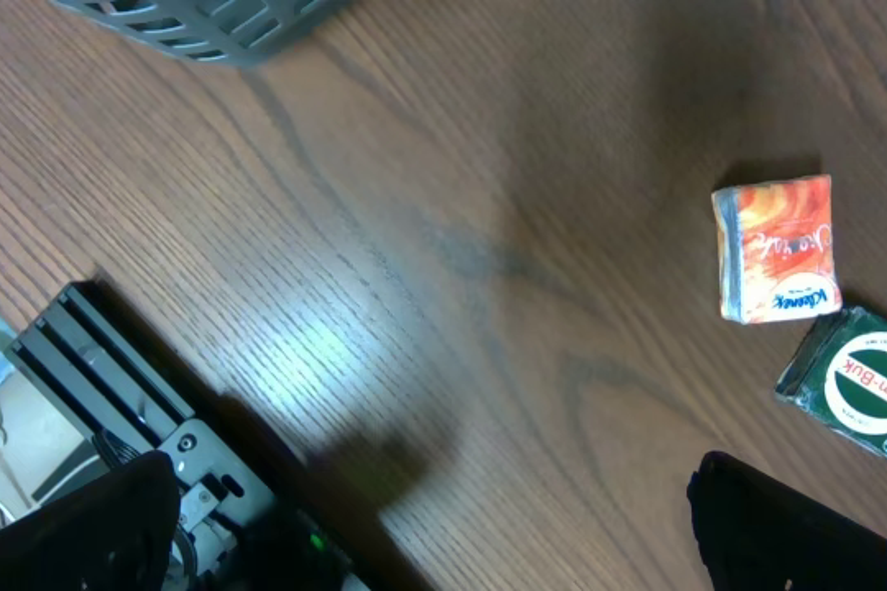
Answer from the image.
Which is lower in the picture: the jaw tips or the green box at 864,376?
The jaw tips.
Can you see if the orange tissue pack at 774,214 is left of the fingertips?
No.
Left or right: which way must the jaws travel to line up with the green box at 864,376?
Right.
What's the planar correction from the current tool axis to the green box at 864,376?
Right 233 mm, down 90 mm.
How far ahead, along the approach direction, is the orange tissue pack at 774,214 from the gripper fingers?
Approx. 192 mm.
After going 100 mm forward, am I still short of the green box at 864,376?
Yes.
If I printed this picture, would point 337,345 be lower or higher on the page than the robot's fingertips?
Higher.
